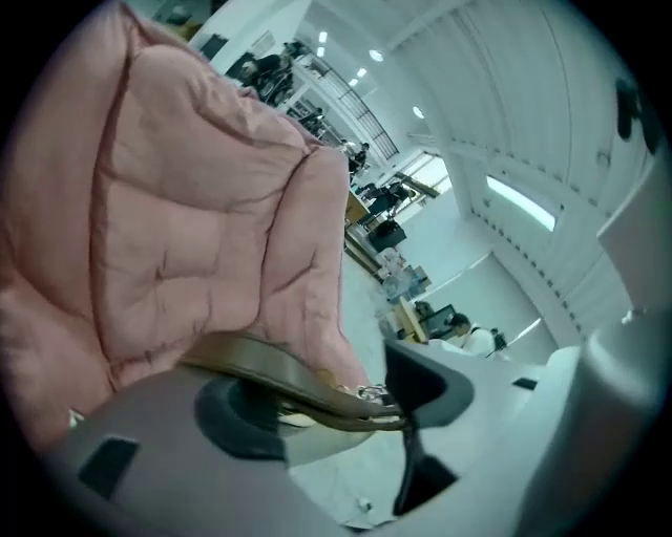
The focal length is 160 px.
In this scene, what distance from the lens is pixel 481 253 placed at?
2645 mm

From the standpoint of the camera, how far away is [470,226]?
2945mm

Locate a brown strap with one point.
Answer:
(285, 372)

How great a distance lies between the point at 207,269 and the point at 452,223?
4.392 meters

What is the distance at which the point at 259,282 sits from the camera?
364 mm

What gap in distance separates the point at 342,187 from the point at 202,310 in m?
0.431

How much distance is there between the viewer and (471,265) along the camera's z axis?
2723mm

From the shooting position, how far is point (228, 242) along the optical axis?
28.0 cm

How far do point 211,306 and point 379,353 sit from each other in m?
1.850

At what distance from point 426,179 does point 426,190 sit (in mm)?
317

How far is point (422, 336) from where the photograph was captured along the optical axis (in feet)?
6.233

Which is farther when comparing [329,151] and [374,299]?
[374,299]

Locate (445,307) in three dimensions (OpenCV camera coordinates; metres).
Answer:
(1.683, 0.633, 2.113)

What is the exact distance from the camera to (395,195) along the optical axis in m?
2.983

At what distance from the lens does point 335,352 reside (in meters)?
0.340

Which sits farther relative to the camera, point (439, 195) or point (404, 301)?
point (439, 195)

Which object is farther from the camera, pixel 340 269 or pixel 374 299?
pixel 374 299

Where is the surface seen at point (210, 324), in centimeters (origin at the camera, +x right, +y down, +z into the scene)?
(-27.0, 12.5, 27.8)
